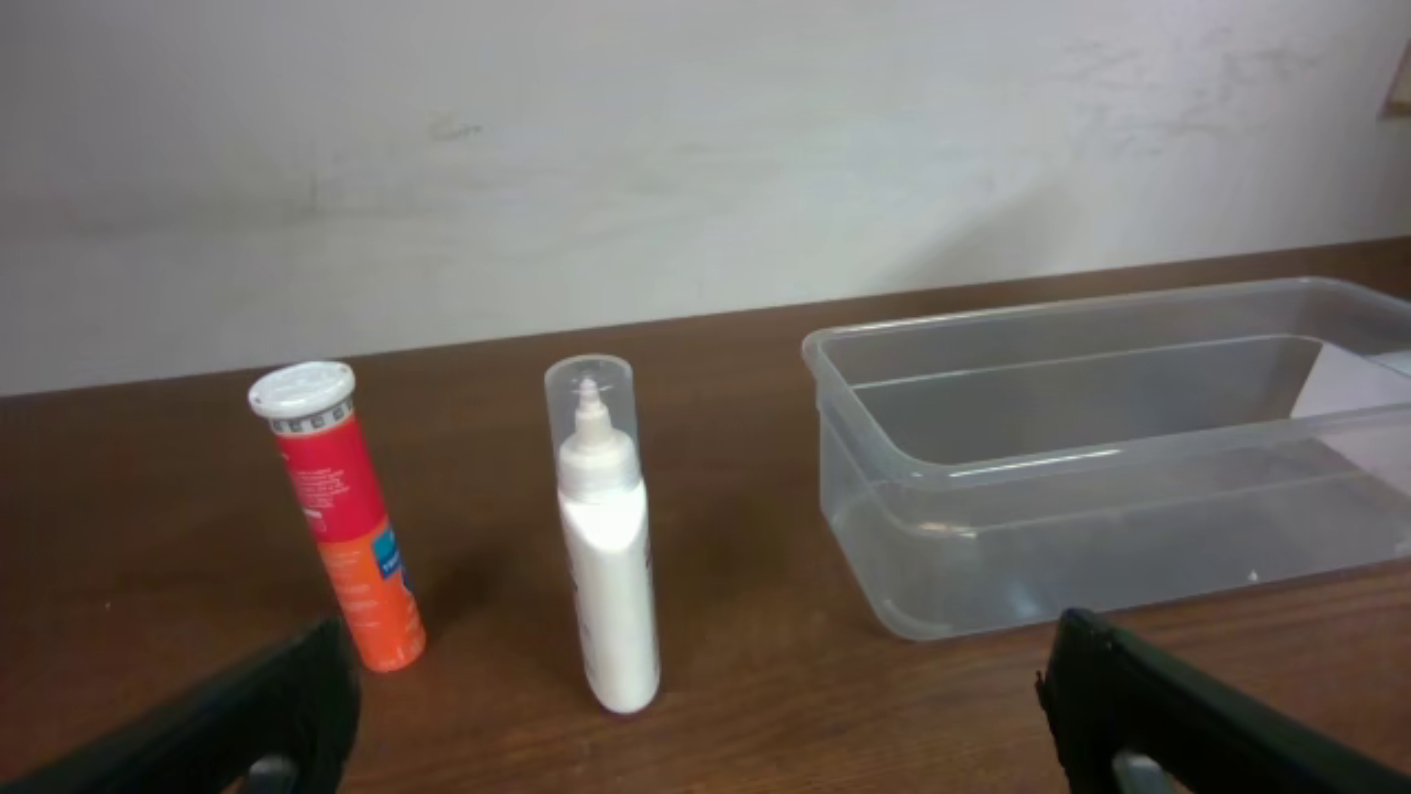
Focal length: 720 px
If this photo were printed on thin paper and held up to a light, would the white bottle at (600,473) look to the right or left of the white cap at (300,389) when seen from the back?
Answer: left
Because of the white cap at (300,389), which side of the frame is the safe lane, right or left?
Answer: right
